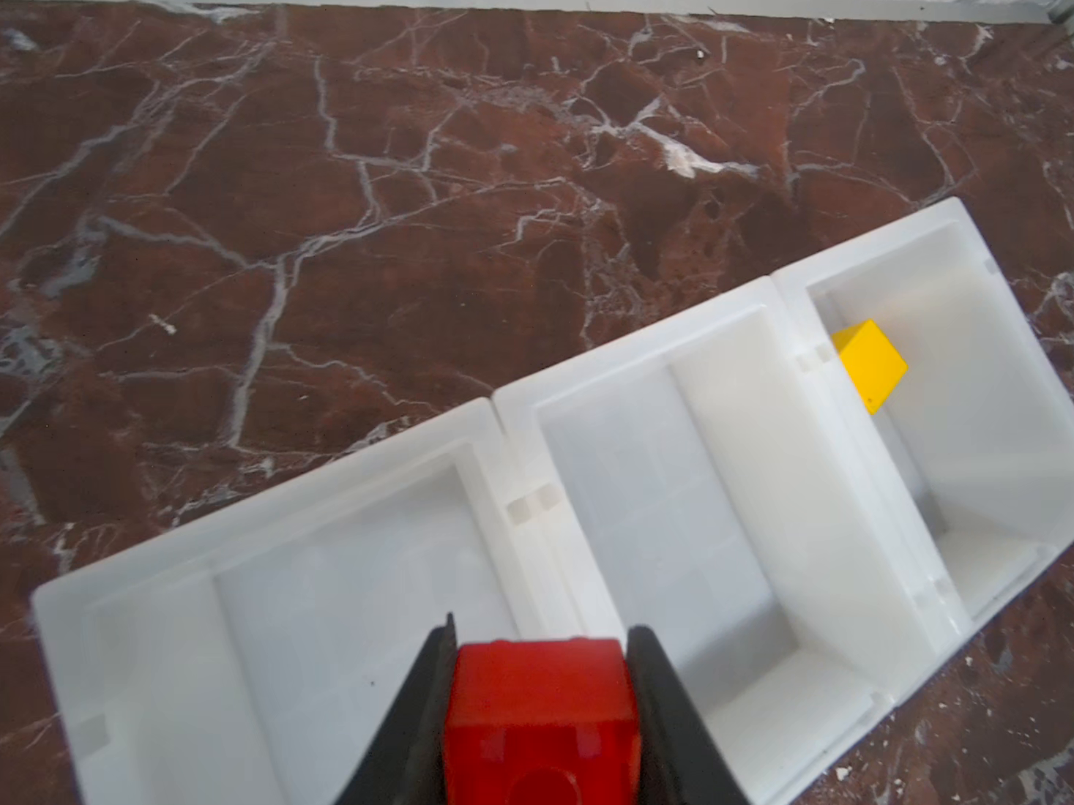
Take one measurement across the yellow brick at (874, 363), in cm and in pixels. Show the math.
True size ≈ 3.7 cm
Endpoints: (853, 326), (890, 392)
Apparent size = sqrt((890 - 853)^2 + (392 - 326)^2) = 76 px
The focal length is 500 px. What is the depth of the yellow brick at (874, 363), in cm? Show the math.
Depth = focal length * true size / apparent size = 500 * 3.7 / 76 = 24.3 cm
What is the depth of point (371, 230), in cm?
24.2
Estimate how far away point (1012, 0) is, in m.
0.467
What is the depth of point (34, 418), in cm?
19.1
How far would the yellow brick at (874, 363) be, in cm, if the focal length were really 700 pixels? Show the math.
Depth = focal length * true size / apparent size = 700 * 3.7 / 76 = 34.1 cm
